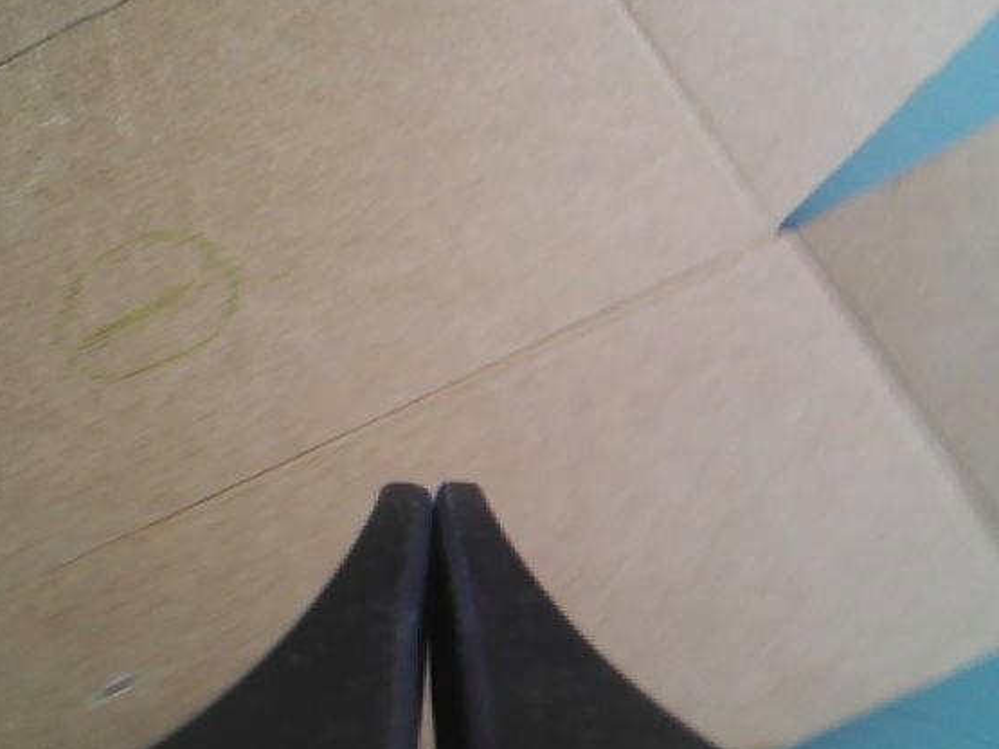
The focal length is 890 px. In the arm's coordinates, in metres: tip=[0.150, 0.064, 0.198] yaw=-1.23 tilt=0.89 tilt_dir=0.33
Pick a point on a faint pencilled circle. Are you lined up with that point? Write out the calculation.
Faint pencilled circle: pixel (155, 305)
Going straight down, the gripper lands at: (414, 688)
Error right in the image: about -0.088 m
Error up in the image: about 0.116 m
Image right, in the arm's axes = (cos(yaw), sin(yaw)) = (cos(-1.23), sin(-1.23)) = (0.334, -0.942)
Image up, in the arm's axes = (-sin(yaw), cos(yaw)) = (0.942, 0.334)
Move = error right * image right + error up * image up = -0.088 * (0.334, -0.942) + 0.116 * (0.942, 0.334) = (0.080, 0.122) m
Goal = tip + move = (0.150, 0.064) + (0.080, 0.122) = (0.230, 0.186) m
Length of the move = sqrt(0.080^2 + 0.122^2) = 0.146 m
Lined up (within 0.02 m)? 0.146 >= 0.02, so no
